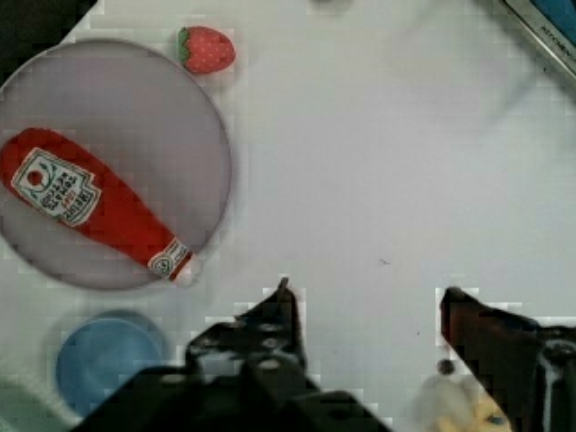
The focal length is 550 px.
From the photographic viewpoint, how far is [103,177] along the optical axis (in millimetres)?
518

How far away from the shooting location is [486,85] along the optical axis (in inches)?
23.34

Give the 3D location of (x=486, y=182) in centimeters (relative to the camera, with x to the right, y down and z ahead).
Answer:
(20.7, -3.5, 59.3)

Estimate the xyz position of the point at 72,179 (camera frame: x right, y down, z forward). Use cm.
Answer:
(-19.8, -3.4, 50.8)

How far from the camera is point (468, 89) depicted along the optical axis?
0.59m

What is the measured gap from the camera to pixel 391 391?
580mm

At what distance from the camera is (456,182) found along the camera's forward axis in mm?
591

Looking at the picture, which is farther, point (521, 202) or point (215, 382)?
point (521, 202)

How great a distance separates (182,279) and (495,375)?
1.451 feet

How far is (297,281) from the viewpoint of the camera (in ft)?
1.90

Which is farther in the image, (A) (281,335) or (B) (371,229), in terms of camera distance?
(B) (371,229)

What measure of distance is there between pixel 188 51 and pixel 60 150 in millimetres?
155

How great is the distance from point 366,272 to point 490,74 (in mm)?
244

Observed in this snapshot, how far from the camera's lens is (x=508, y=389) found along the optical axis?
0.14 meters

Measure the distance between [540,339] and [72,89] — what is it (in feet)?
1.62

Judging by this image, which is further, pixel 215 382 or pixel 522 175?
pixel 522 175

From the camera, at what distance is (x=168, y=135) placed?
0.55 metres
